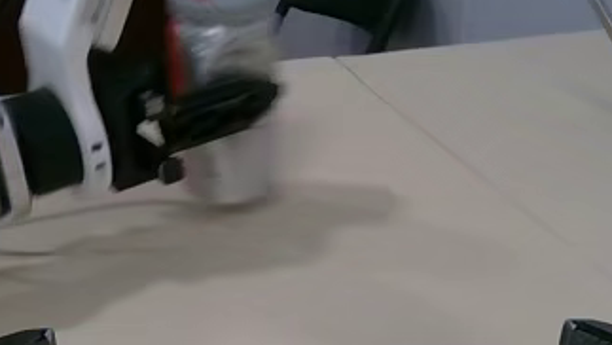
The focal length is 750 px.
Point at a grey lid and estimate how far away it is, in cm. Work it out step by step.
Pixel: (218, 0)
Edges: (167, 0), (273, 0)
Size in the image = 273 − 167 = 106 px
Real size ≈ 5.5 cm
Depth = focal length × real size ÷ size in the image = 750 × 5.5 ÷ 106 = 38.9 cm
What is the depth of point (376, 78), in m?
0.645
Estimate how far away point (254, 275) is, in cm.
38.3
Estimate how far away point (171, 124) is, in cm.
37.5
